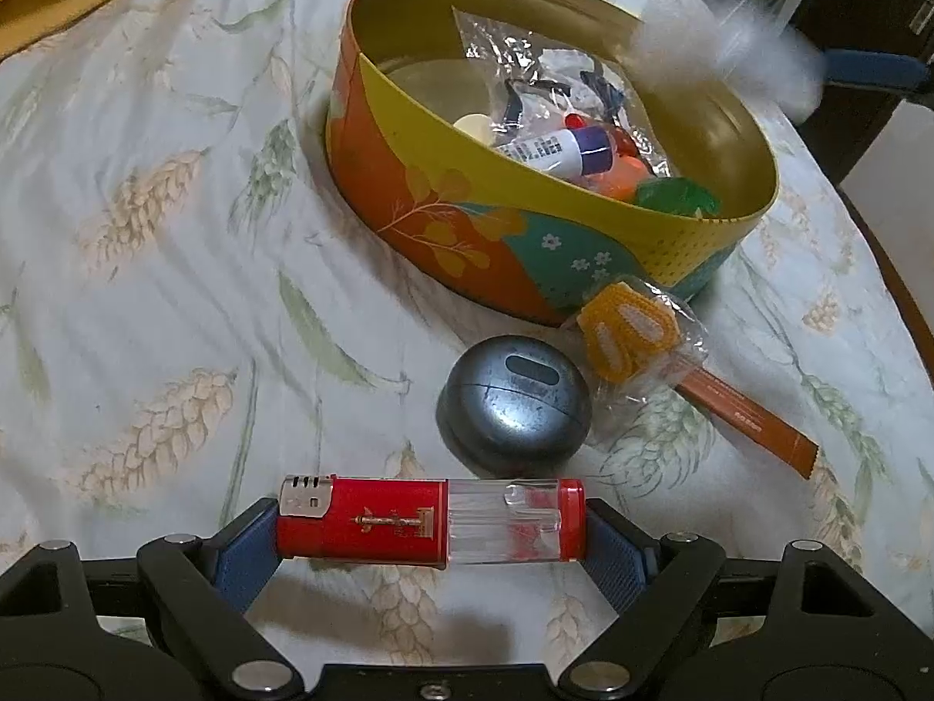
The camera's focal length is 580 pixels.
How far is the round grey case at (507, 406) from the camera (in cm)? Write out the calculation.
Actual size ≈ 6.8 cm
Opposite edges: (437, 406), (592, 406)
Size in the image = 592 − 437 = 155 px
Distance from the camera = focal length × actual size / size in the image = 580 × 6.8 / 155 = 25.4 cm
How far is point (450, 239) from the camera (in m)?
0.272
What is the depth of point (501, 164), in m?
0.227
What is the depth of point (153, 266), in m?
0.239
